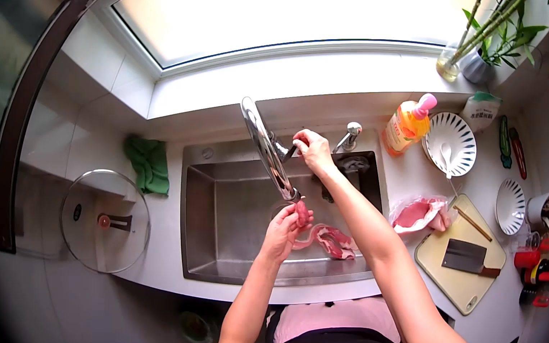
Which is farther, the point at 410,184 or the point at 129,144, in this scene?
the point at 129,144

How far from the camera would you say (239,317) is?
0.373 meters

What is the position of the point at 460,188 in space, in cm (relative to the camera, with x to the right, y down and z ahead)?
(60.1, 6.9, 53.1)

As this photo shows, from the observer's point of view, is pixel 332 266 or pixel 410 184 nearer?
pixel 410 184

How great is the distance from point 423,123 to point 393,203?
24.4 cm

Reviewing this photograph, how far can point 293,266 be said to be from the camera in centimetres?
75.3

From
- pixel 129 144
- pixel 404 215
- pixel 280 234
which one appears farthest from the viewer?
pixel 129 144

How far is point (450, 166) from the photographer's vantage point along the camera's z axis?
1.641ft

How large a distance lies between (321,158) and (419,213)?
1.140 feet

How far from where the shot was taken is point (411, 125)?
43.8cm

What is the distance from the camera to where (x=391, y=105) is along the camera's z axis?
1.845 ft

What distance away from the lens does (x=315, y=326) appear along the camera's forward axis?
406mm

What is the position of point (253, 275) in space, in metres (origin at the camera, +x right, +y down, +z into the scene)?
(-0.046, 0.216, 0.424)

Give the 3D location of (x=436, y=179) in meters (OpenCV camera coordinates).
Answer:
(0.492, 0.033, 0.545)

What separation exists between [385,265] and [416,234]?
317 mm

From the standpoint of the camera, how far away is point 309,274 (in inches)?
27.76

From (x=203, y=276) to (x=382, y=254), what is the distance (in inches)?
21.66

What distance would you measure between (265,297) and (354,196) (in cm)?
27.9

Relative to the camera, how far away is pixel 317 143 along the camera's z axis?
485mm

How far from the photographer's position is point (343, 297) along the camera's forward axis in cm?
54.2

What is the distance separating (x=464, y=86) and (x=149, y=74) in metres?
1.012

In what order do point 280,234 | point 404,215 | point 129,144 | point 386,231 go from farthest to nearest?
point 129,144, point 404,215, point 280,234, point 386,231

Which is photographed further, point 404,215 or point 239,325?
point 404,215
